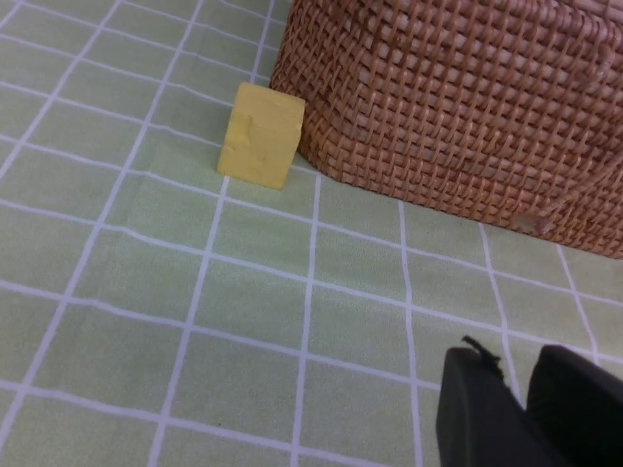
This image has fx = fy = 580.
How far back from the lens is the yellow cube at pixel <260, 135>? It's about 271 millimeters away.
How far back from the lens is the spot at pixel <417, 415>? It's about 227 millimeters away.
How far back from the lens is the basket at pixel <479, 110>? It's about 277 millimeters away.
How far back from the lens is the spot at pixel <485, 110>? It's about 277 millimeters away.
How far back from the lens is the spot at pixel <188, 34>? It's about 366 millimeters away.
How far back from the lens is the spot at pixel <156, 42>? It's about 349 millimeters away.
